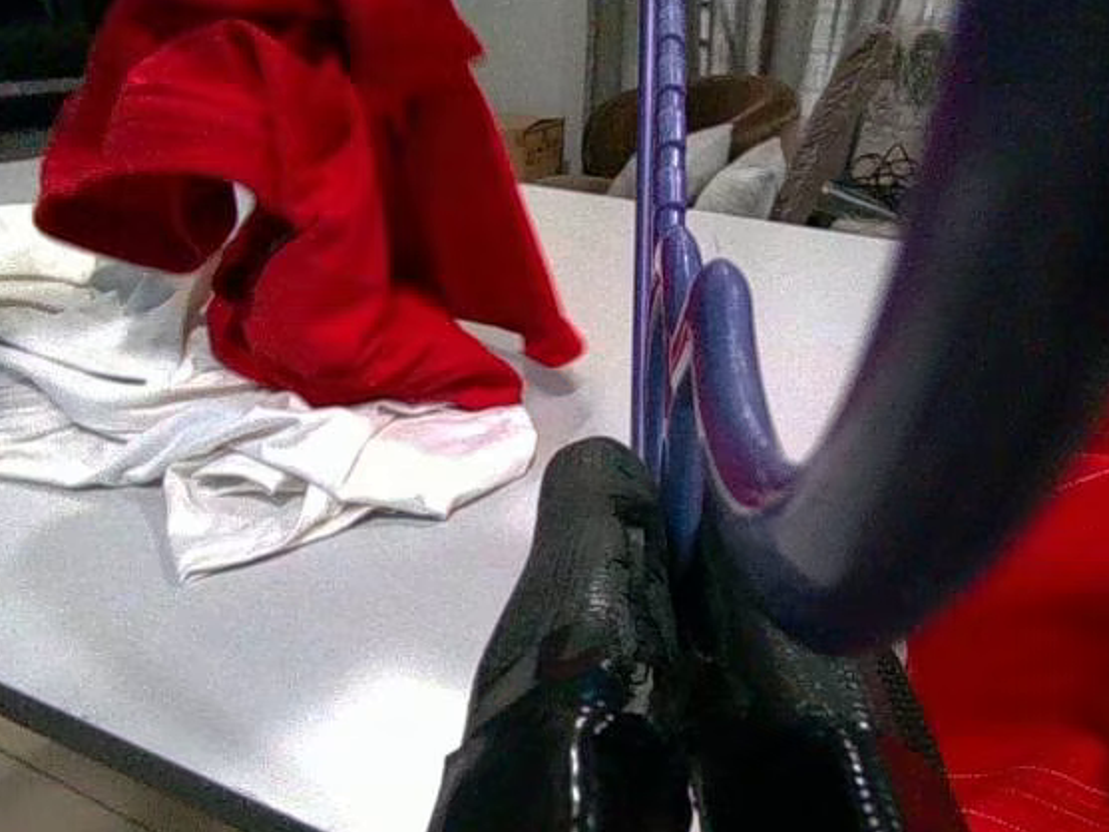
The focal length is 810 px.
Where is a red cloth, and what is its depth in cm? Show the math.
Position in the image: (307, 80)
Edge pixels: (42, 182), (514, 182)
Span in the image = 514 − 42 = 472 px
Real span ≈ 17.7 cm
Distance = focal length × real span ÷ span in the image = 810 × 17.7 ÷ 472 = 30.4 cm
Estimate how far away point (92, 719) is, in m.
0.222
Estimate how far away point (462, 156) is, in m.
0.332
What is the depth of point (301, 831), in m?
0.206
